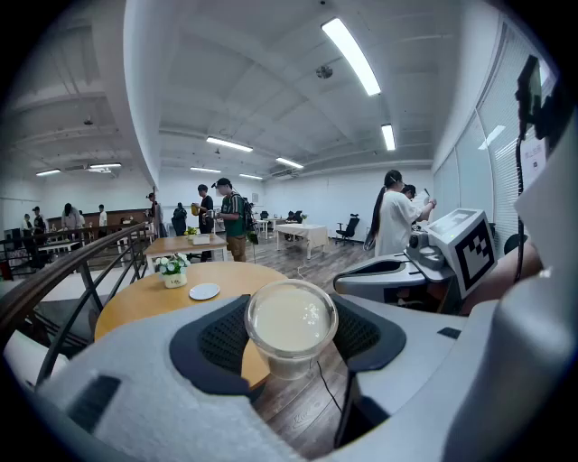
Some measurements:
Can you tell how much farther the camera is from the spot at pixel <367, 160> than from the cup at <291, 318>? (in centimetres) A rough figure will do. Reply in plain English.
Around 386 cm, I think.
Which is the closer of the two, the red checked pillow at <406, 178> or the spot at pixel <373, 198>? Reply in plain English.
There isn't a red checked pillow in this view.
Say how far the spot at pixel <312, 161> is from the spot at pixel <354, 284>. (in centimetres) A rough figure will do. Reply in plain English.
About 572 cm, straight-line.
Figure out whether the spot at pixel <287, 212> or the spot at pixel <275, 337> is nearer the camera. Reply in plain English.
It looks like the spot at pixel <275, 337> is nearer.
